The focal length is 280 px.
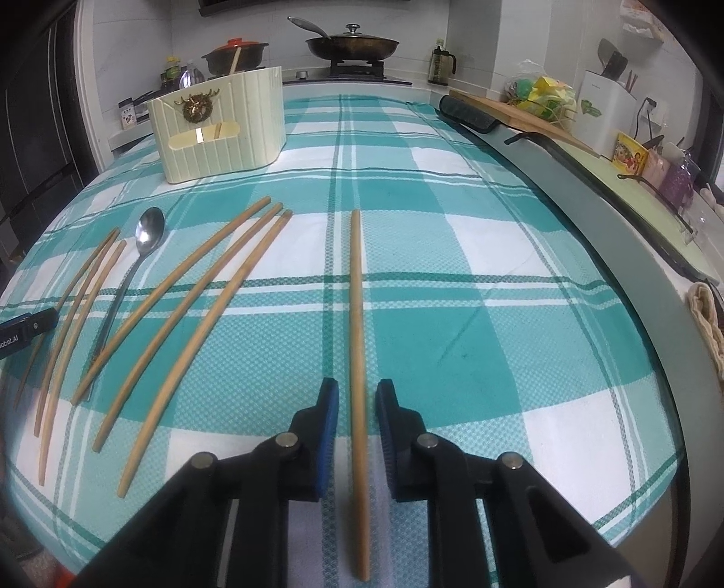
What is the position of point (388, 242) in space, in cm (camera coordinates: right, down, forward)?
(2.2, -5.1, 19.8)

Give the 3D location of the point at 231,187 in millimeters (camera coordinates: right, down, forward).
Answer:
(-136, -134, 256)

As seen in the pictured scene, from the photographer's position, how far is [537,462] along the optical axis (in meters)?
0.10

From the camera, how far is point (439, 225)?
0.703 feet

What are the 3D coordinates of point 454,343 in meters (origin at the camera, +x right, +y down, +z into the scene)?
(0.053, 0.017, 0.145)

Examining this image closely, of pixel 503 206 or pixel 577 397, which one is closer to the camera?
pixel 577 397

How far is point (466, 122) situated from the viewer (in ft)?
1.34

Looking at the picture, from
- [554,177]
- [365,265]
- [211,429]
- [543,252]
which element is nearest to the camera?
[211,429]

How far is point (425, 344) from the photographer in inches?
5.71

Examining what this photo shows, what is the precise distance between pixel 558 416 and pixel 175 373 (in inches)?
8.17

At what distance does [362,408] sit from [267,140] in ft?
1.00

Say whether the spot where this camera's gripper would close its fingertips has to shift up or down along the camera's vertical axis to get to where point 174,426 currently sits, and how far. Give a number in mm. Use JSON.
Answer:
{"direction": "down", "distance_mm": 20}

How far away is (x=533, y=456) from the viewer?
0.10 metres

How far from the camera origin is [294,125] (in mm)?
418

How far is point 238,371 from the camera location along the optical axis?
131 millimetres

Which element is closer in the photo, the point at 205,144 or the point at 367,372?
the point at 367,372

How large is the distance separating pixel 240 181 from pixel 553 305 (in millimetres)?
322

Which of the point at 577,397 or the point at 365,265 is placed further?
the point at 365,265

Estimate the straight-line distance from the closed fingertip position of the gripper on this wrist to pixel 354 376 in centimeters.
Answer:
0.7

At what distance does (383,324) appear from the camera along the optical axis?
15.2cm

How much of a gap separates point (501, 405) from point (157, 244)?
0.930 feet

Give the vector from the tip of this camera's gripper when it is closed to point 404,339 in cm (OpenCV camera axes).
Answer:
(2.4, -2.2, 1.8)

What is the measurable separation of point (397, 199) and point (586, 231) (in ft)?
0.66

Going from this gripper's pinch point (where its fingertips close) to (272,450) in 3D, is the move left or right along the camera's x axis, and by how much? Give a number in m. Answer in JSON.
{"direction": "left", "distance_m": 0.025}

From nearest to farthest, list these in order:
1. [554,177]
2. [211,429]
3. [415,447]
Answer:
1. [415,447]
2. [211,429]
3. [554,177]

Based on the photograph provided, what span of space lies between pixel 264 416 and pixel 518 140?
1.381 feet

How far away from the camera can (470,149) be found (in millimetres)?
378
